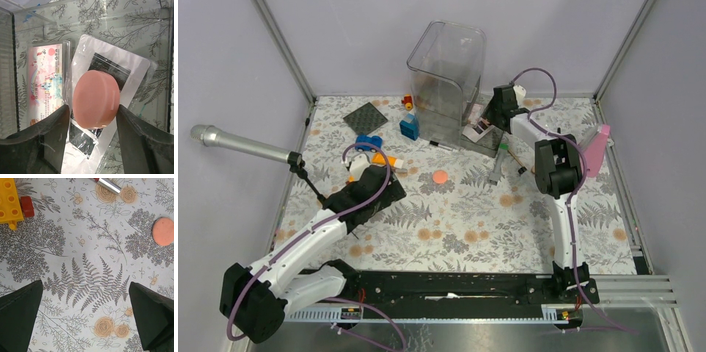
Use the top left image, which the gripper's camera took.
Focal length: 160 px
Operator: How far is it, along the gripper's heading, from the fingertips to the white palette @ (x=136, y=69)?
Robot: around 3.4 cm
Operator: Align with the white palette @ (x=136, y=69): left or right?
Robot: right
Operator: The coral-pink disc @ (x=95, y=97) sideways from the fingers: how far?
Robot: right 0.3 cm
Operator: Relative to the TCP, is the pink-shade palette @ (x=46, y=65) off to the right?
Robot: no
